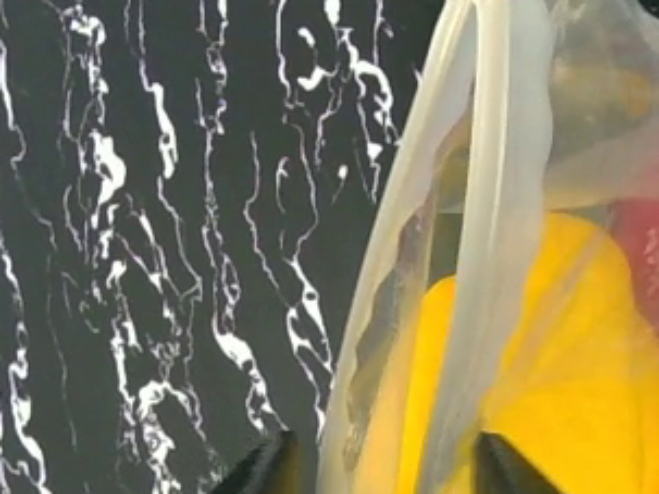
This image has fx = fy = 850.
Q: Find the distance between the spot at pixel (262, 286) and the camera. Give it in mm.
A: About 459mm
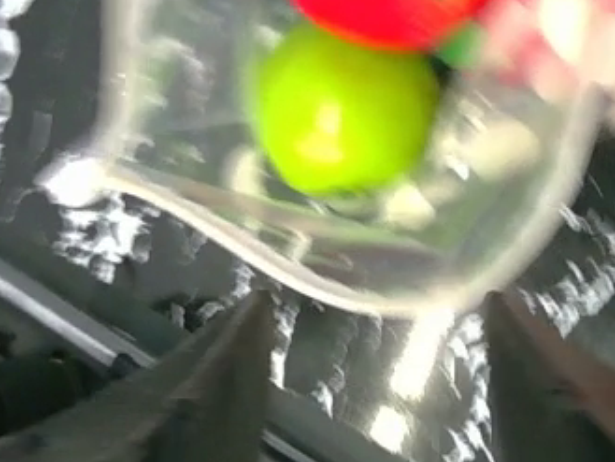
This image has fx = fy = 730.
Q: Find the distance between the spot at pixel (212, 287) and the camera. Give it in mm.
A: About 440mm
